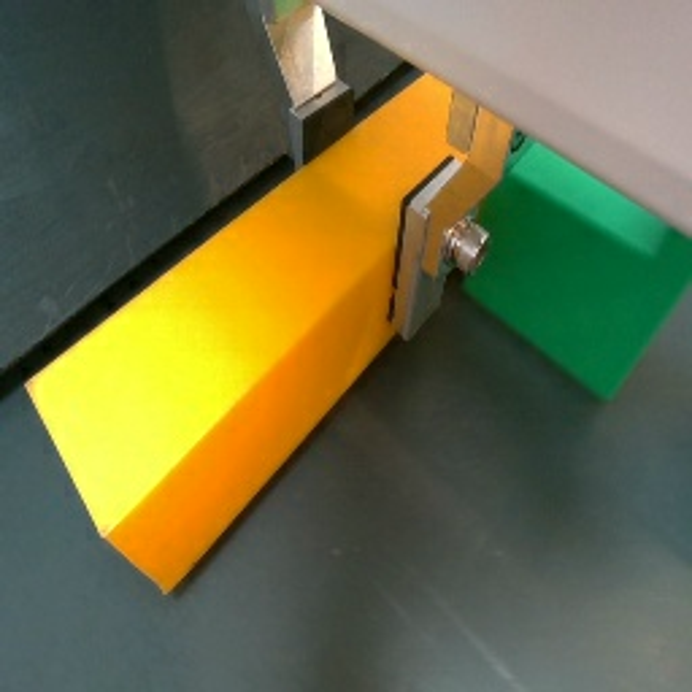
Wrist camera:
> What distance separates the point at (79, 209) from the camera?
6.0 inches, roughly.
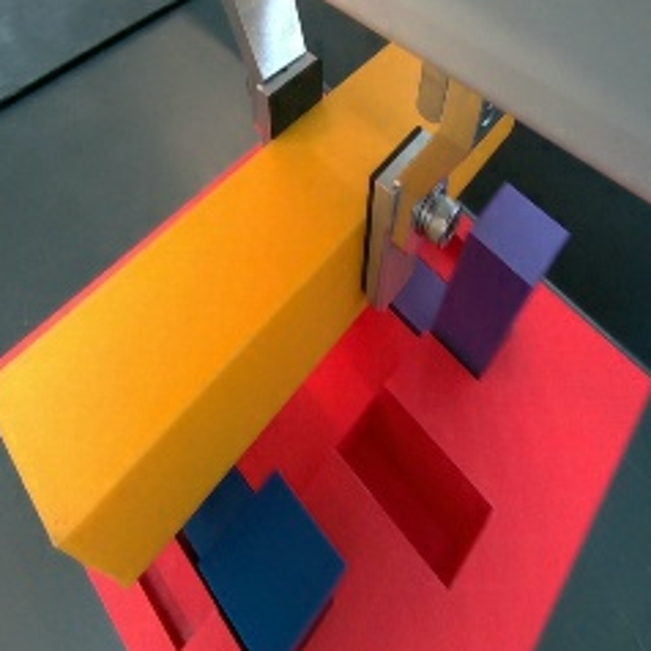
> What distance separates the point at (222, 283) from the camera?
4.1 inches, roughly.
